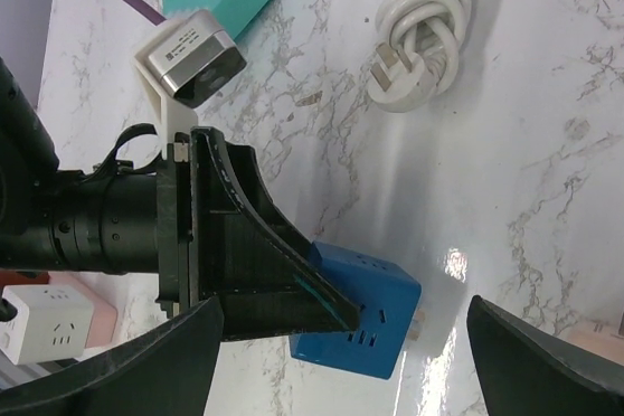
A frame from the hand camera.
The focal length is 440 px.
The horizontal offset in the image from the tool tip to the white power cube is 28 cm left.
In the pointing direction, the distance still to close between the jaws and the blue block located at (377, 284) is 5 cm.
To line up with the blue block located at (377, 284), the gripper must shift right.
Compared with the jaws, the teal plug is off to the left.
The gripper's remaining advance to be level with the white power cube is 13 cm.
